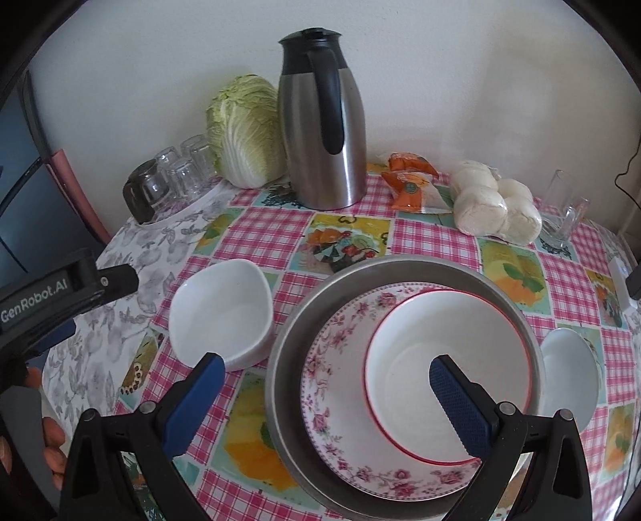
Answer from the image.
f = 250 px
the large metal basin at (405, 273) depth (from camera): 22.3 cm
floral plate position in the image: (341, 385)
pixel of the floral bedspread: Not in view
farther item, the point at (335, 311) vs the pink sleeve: Not visible
